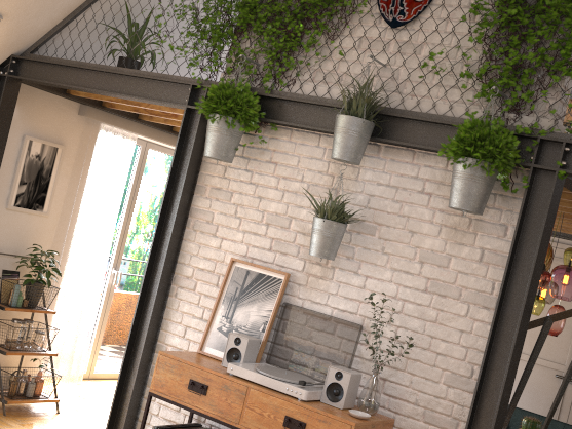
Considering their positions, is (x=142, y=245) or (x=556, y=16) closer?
(x=556, y=16)

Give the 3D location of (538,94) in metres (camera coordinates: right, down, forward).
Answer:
(1.25, -0.59, 4.50)

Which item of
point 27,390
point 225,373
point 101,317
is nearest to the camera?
point 225,373

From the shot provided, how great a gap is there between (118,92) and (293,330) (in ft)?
6.79

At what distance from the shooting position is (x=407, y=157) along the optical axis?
15.9 ft

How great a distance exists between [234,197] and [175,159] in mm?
479

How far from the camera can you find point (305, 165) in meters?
5.17

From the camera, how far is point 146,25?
6487mm

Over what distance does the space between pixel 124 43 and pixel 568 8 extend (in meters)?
3.44

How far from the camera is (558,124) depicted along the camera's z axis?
4.44m

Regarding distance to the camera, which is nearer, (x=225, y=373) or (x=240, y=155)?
(x=225, y=373)

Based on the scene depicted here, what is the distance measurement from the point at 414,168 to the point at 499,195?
50 cm

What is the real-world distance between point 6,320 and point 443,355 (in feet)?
13.0

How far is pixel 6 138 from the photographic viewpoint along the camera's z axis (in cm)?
662

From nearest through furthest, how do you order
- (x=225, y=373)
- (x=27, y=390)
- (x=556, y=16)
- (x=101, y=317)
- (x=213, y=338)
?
(x=556, y=16) < (x=225, y=373) < (x=213, y=338) < (x=27, y=390) < (x=101, y=317)

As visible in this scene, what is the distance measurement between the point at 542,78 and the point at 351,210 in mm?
1217

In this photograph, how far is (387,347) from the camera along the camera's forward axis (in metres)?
4.73

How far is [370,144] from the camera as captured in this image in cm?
497

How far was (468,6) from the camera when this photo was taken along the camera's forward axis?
15.7ft

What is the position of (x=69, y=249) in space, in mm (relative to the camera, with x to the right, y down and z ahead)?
(-1771, 292, 7479)

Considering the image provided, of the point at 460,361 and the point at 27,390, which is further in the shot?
the point at 27,390

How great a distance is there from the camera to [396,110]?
16.0 ft

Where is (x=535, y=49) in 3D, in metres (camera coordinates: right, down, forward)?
(1.23, -0.81, 4.47)
